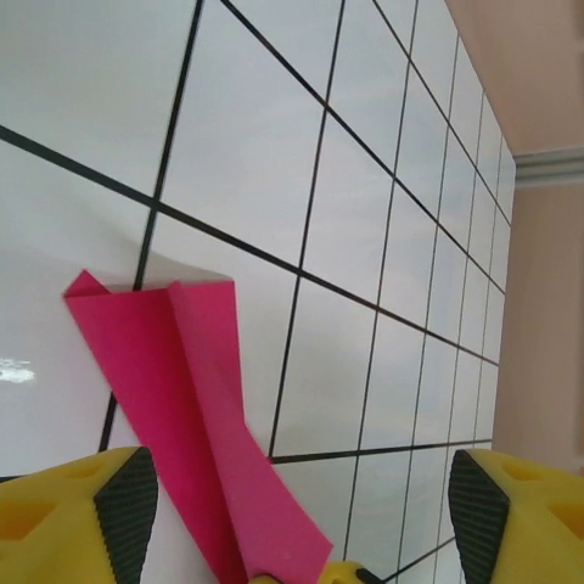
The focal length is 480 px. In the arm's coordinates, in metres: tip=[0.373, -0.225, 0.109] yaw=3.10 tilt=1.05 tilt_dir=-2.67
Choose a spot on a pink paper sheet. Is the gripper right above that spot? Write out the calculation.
Pink paper sheet: pixel (164, 346)
Where the gripper would land: (36, 400)
Error right in the picture ≈ 0.048 m
Error up in the picture ≈ 0.012 m
Picture right, in the arm's axes = (cos(yaw), sin(yaw)) = (cos(3.10), sin(3.10)) = (-0.999, 0.042)
Picture up, in the arm's axes = (-sin(yaw), cos(yaw)) = (-0.042, -0.999)
Move = error right · picture right + error up · picture up = 0.048 · (-0.999, 0.042) + 0.012 · (-0.042, -0.999) = (-0.048, -0.010) m
New position = tip + move = (0.373, -0.225) + (-0.048, -0.010) = (0.325, -0.235) m
Distance to move = √((-0.048)² + (-0.010)²) = 0.049 m
Lined up (within 0.02 m)? 0.049 ≥ 0.02, so no
